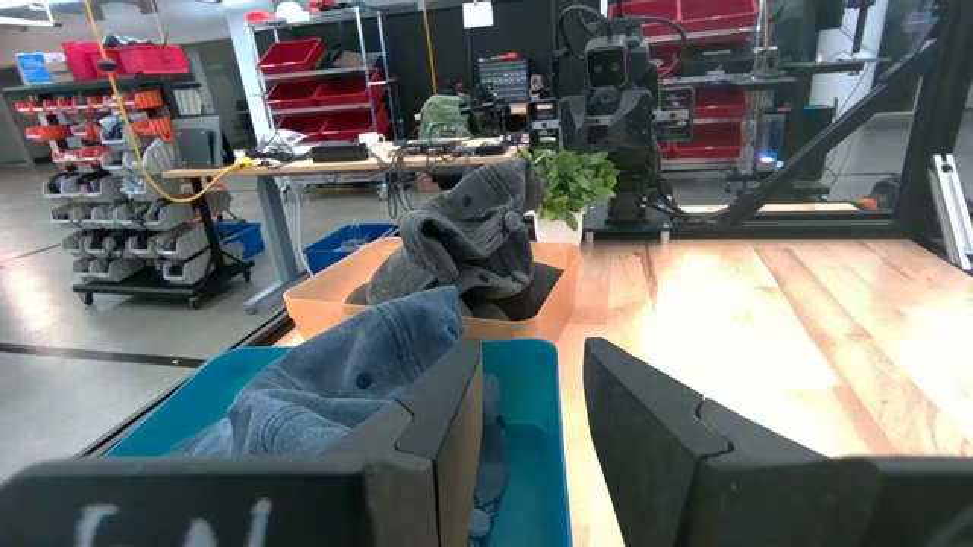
Along the gripper's pointing direction, would the grey hat near column 464, row 245 lie beyond a 20 inches advance? Return JSON.
=> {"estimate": false}
Camera distance of the denim hat near column 342, row 386? Give it in inches. Return JSON.
=> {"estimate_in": 11.3}
Left/right offset of the denim hat near column 342, row 386 with respect to the end effector? Give it in inches. Return JSON. Count right as positive.
=> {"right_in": -3.8}
What lateral offset separates the grey hat near column 464, row 245 from the gripper's fingertips? Give it in inches. Return JSON. Use signs: + is right.
=> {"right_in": -1.2}
